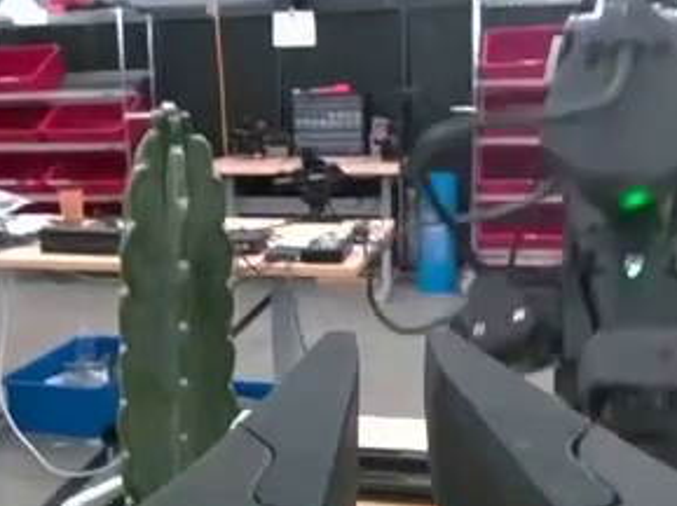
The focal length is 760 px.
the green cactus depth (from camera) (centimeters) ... 38.8
